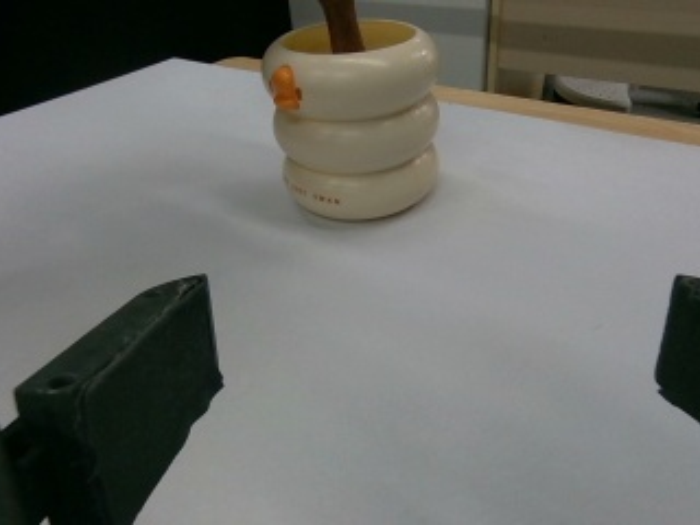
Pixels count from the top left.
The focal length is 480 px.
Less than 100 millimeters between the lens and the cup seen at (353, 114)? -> No
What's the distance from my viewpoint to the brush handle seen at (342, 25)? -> 267 millimeters
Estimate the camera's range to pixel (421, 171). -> 291 millimeters
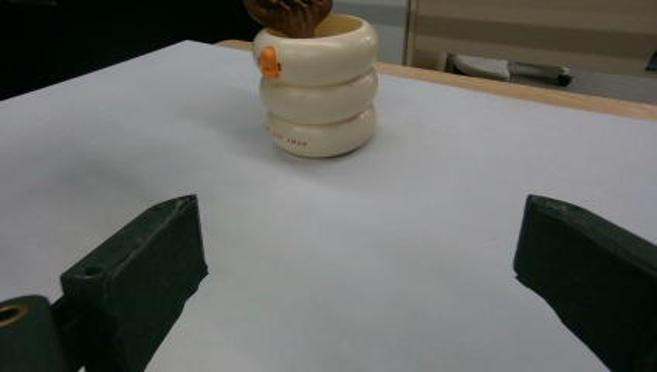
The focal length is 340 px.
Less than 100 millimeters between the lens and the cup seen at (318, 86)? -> No
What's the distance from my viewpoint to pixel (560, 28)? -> 1138 millimeters
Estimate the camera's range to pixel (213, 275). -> 204 millimeters
